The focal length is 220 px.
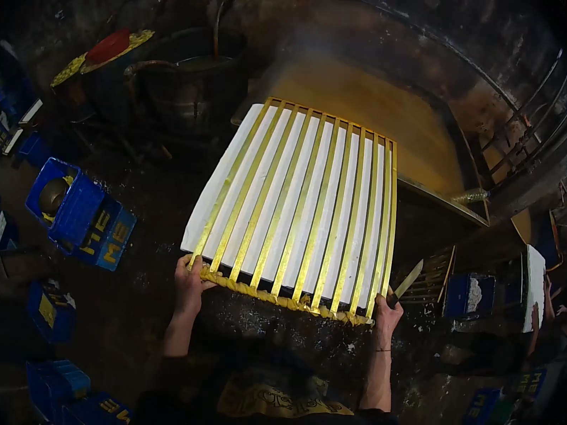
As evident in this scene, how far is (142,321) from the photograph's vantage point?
3.879 feet

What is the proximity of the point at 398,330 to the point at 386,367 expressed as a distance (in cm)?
129.9

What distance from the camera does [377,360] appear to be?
372mm

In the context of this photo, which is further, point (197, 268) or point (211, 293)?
point (211, 293)

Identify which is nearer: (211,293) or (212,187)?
(212,187)

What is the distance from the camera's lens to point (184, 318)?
349mm

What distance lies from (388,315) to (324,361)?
42.91 inches

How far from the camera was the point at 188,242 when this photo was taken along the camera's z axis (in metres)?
0.46

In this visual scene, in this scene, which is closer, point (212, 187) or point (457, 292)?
point (212, 187)

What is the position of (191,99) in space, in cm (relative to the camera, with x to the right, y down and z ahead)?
(-41.0, -51.6, 83.0)

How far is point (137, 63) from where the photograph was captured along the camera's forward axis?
650mm

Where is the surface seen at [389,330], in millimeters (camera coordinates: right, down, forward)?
(245, 264, 403)

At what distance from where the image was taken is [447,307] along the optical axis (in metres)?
1.25

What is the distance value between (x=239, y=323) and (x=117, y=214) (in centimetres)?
108.4

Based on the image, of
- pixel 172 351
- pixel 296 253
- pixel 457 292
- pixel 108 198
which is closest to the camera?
pixel 172 351

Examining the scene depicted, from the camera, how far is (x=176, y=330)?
0.33 m

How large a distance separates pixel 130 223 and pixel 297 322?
4.528ft

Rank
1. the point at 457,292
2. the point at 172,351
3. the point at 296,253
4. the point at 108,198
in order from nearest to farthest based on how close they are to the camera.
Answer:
the point at 172,351 < the point at 296,253 < the point at 108,198 < the point at 457,292

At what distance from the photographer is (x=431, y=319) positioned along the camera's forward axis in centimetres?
136.0

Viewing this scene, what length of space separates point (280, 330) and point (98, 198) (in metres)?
1.34

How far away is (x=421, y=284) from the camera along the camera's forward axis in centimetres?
142.8

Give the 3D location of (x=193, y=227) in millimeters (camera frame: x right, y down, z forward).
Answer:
(-209, 34, 478)

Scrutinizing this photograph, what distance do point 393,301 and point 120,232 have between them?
159.4 cm
